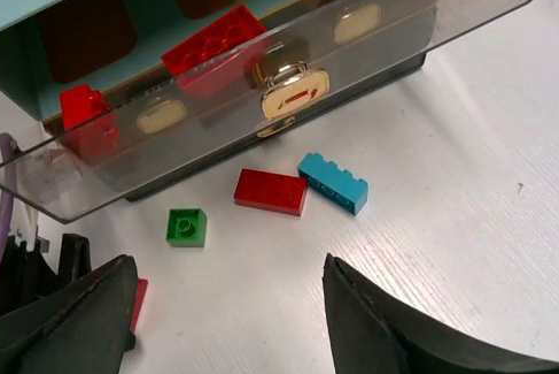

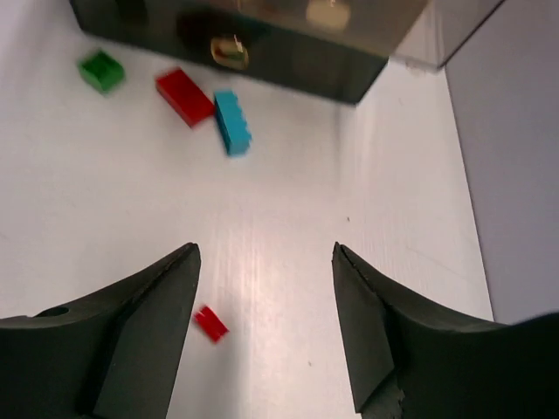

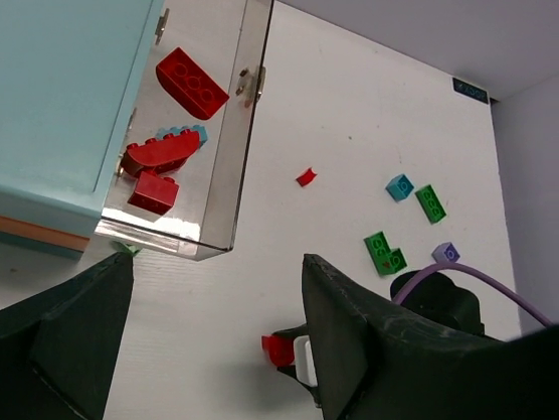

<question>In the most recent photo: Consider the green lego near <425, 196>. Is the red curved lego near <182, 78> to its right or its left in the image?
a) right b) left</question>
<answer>b)</answer>
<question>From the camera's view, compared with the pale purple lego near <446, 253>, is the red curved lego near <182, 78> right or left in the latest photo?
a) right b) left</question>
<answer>b)</answer>
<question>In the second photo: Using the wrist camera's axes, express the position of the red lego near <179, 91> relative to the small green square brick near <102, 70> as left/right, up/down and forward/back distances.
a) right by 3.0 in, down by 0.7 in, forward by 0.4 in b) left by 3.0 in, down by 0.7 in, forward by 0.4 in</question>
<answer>a)</answer>
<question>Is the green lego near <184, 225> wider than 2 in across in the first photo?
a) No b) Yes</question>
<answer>a)</answer>
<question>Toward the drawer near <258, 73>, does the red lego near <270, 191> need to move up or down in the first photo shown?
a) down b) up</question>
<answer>b)</answer>
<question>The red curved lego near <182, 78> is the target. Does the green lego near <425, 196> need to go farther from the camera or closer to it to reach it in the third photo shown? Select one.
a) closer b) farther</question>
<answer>a)</answer>
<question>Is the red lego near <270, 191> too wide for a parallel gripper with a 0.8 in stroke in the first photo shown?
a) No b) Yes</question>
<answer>b)</answer>
